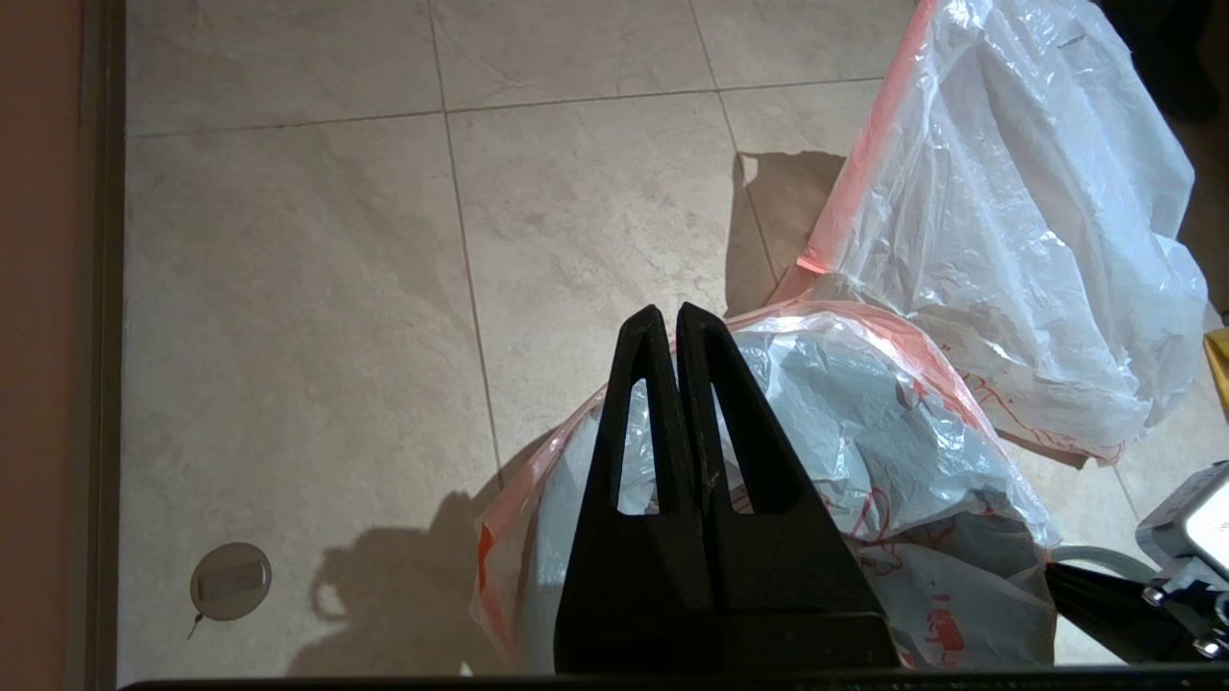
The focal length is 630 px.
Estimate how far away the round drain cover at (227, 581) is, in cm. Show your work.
True size ≈ 6.0 cm
Opposite edges: (219, 546), (237, 619)
Apparent size = √((237 − 219)² + (619 − 546)²) = 75 px
Depth = focal length × true size ÷ apparent size = 630 × 6.0 ÷ 75 = 50.4 cm
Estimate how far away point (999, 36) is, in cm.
39.4
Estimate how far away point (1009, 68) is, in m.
0.398
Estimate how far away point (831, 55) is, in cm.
78.9
